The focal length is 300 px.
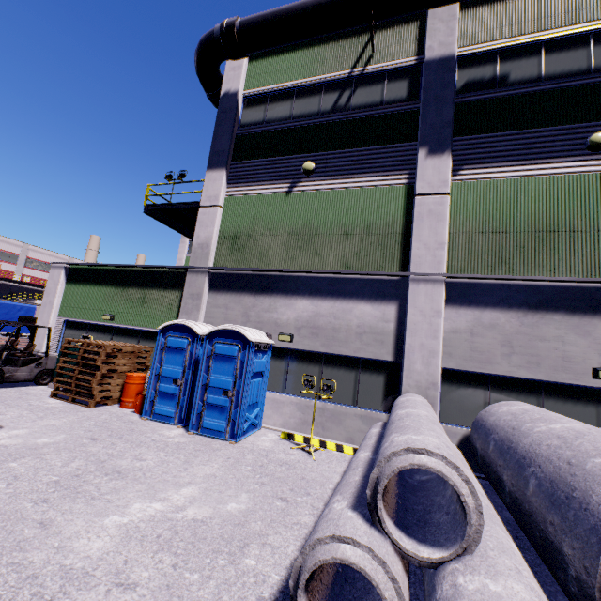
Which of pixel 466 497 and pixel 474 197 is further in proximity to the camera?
pixel 474 197

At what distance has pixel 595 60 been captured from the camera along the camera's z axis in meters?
8.52

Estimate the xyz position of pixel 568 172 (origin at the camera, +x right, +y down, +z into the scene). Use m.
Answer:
(7.24, -3.46, 8.12)

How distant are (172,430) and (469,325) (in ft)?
28.0

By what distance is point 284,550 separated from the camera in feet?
12.8

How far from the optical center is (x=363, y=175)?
10.1 m

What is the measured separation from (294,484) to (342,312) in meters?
5.03

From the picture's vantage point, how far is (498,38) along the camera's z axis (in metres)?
9.45

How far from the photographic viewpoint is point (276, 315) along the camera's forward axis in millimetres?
10172

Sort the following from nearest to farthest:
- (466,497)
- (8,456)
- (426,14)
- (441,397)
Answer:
(466,497) < (8,456) < (441,397) < (426,14)

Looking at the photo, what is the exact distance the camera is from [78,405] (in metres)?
9.34

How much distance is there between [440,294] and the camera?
8.40 meters

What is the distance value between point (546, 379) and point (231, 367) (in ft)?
26.1

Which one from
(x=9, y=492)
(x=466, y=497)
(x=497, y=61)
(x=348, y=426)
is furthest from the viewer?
(x=497, y=61)

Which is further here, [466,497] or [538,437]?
[538,437]

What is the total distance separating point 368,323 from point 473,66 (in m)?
8.97

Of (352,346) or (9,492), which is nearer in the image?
(9,492)

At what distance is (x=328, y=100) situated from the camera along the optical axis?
11.2 m

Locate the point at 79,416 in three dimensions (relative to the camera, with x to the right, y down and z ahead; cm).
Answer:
(-609, 320, 828)

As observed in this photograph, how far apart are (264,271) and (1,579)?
8.65 m

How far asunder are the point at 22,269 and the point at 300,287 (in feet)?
220

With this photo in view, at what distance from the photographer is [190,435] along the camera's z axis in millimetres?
7879

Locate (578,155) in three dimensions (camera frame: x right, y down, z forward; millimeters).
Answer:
(7514, -3915, 8109)
